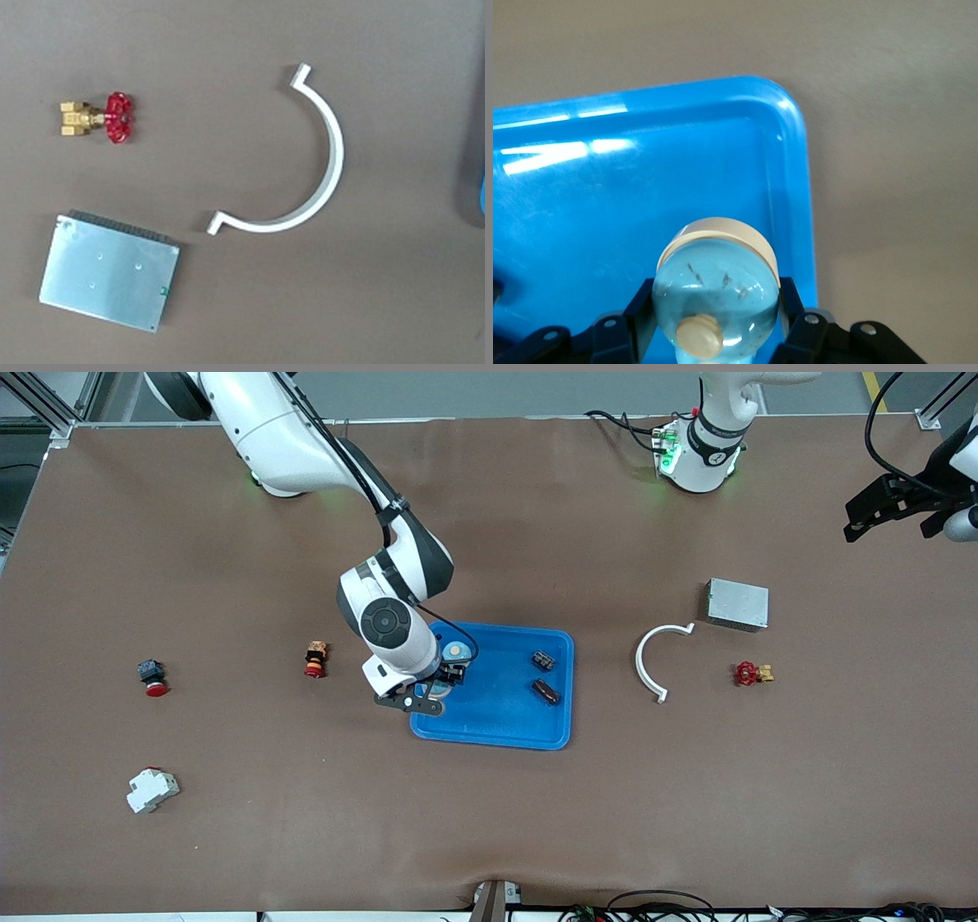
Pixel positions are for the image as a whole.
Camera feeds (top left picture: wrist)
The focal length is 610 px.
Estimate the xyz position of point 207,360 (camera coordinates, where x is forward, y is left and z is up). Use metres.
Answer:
(0.688, 0.040, -0.200)

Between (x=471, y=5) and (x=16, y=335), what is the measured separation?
597mm

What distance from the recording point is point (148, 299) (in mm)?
635

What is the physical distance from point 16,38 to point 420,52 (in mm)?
416

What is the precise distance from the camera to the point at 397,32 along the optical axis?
64.5 centimetres

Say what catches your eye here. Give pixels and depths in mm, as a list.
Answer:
- white curved clip (338,157): 640 mm
- grey metal box (107,272): 625 mm
- small red-handled valve (98,118): 608 mm

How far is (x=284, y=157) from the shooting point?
65.6 cm

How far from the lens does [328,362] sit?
702 mm

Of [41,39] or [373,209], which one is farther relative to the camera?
[373,209]

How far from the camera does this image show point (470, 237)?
2.269 ft

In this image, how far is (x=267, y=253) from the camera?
0.673m

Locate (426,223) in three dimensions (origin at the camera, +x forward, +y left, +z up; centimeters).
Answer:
(68.4, -19.1, -4.4)

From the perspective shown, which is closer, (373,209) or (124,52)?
(124,52)

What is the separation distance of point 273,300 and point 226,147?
0.579ft

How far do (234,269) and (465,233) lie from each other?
9.75 inches

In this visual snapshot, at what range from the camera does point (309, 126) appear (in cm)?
65.3

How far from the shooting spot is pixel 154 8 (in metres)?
0.615

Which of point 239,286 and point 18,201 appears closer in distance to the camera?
point 18,201
